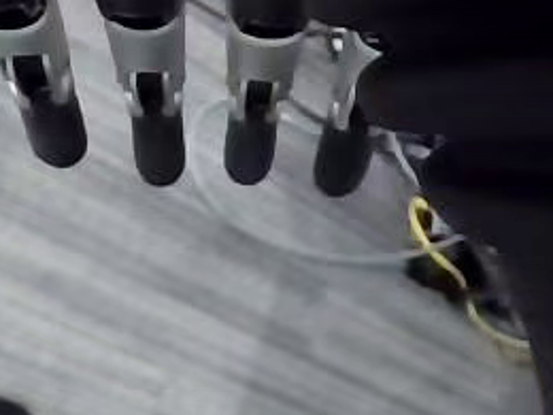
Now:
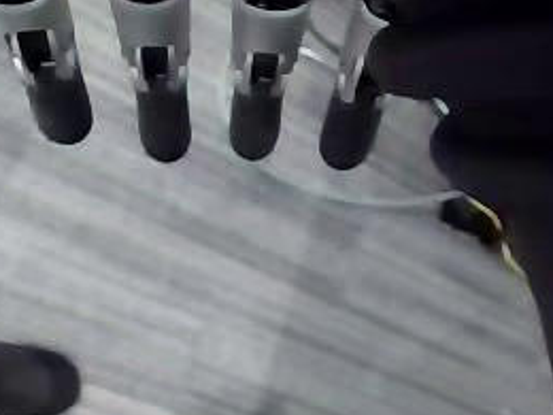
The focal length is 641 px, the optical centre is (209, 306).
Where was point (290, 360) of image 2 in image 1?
[256, 414]
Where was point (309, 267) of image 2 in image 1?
[276, 320]
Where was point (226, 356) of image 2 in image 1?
[190, 409]
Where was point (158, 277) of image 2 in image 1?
[123, 328]
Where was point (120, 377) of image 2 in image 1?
out of view
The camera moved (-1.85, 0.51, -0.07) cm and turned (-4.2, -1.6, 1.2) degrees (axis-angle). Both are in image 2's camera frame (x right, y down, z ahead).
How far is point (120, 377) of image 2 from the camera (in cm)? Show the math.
In image 1: out of view, so can't triangulate
Depth ≈ 63.7 cm
